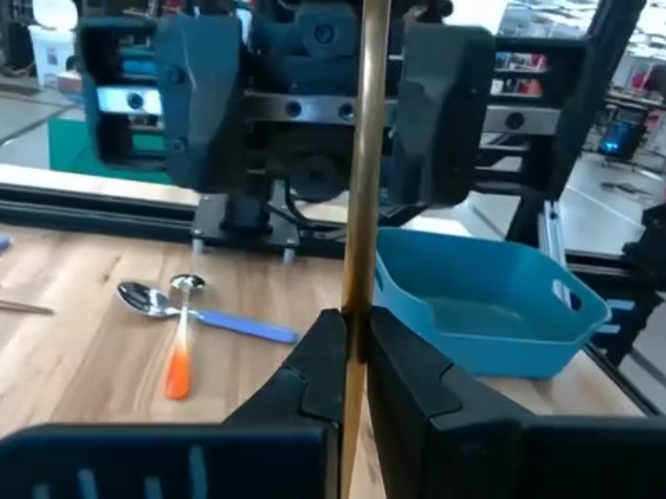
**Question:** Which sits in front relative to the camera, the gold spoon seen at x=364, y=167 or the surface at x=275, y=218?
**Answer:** The gold spoon seen at x=364, y=167

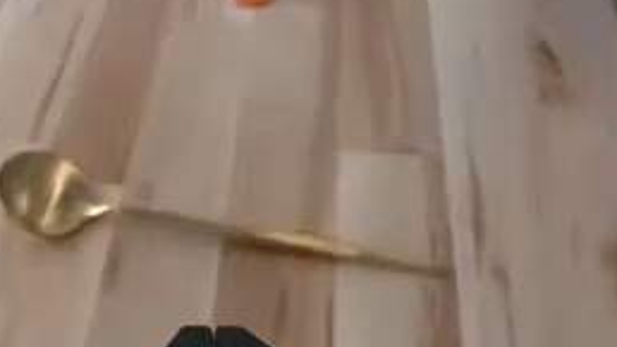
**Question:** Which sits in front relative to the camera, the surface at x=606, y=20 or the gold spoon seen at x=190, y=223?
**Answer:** The gold spoon seen at x=190, y=223

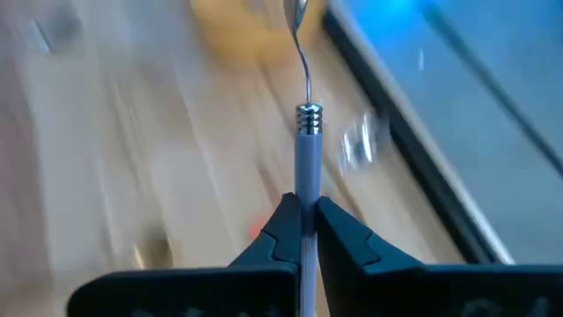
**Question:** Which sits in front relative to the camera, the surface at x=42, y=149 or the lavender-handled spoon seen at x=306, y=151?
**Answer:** The lavender-handled spoon seen at x=306, y=151

